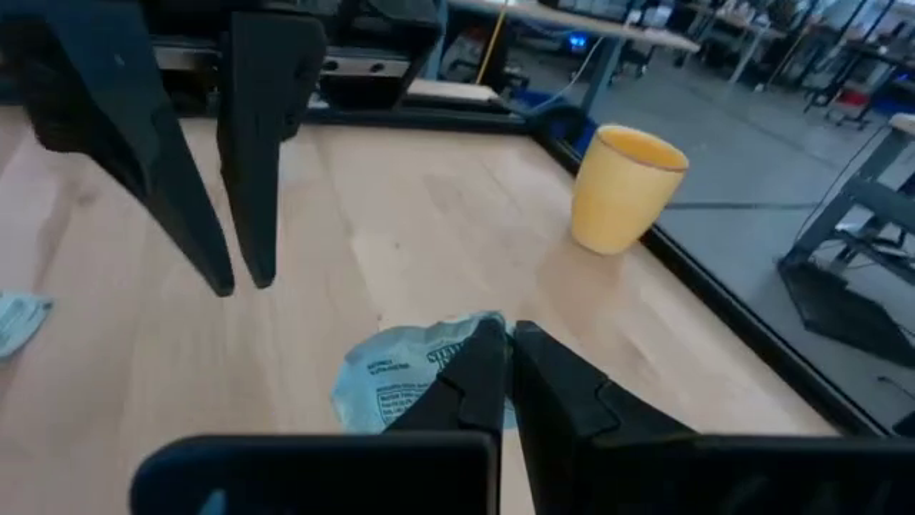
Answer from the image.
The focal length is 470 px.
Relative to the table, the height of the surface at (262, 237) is 14.0 cm.
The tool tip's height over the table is 15.3 cm.
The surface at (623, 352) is 0.0 cm above the table.
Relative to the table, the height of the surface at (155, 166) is 15.6 cm.
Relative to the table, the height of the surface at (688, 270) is 1.6 cm.
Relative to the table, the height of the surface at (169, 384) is 0.0 cm.
